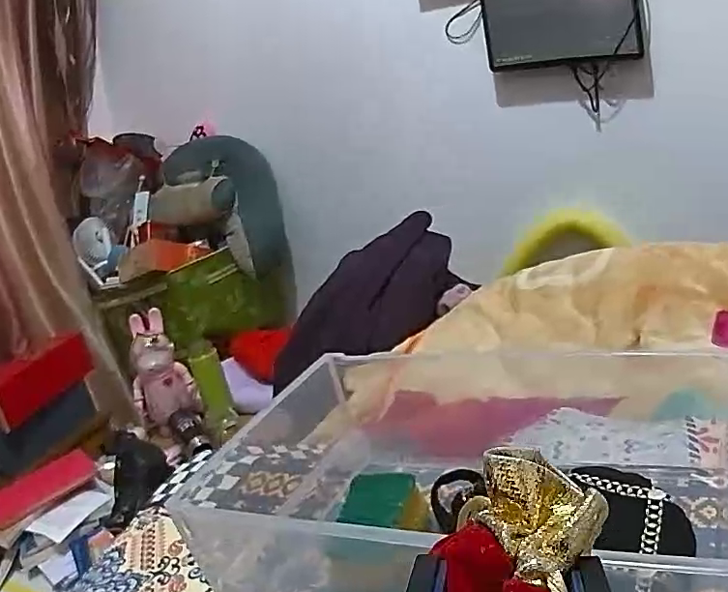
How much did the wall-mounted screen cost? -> Can't tell from the photo.
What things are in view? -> Clear plastic box, red and gold fabric item, black item with chain, green and yellow block, blankets, pink rabbit figure, wall-mounted screen, curtain, papers
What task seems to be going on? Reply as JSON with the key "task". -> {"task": "moving a red and gold fabric item at a clear plastic box"}
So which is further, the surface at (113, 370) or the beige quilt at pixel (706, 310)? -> The surface at (113, 370) sits farther back.
